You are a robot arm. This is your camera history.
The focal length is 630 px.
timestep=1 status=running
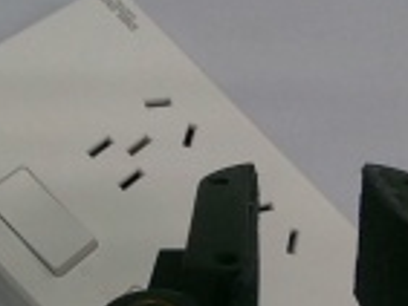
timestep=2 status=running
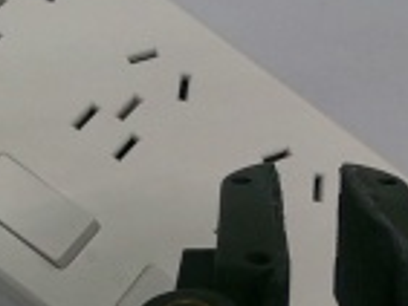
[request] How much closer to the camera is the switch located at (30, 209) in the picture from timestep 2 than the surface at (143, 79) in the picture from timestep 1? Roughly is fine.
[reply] 5 centimetres.
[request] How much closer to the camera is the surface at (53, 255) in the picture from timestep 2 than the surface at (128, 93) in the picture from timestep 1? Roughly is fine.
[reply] 5 centimetres.
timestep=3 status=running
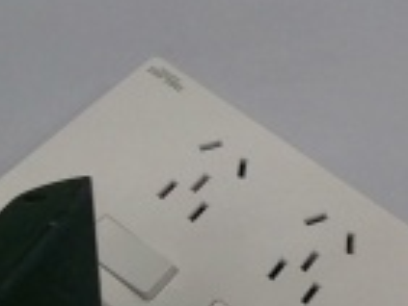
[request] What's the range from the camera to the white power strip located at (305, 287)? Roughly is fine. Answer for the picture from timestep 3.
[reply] Around 19 centimetres.
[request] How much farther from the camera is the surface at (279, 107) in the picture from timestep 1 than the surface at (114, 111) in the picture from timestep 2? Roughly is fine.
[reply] 7 centimetres.
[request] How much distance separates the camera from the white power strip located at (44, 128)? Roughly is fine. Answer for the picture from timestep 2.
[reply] Around 16 centimetres.
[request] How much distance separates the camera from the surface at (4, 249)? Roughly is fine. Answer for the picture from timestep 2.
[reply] Around 15 centimetres.
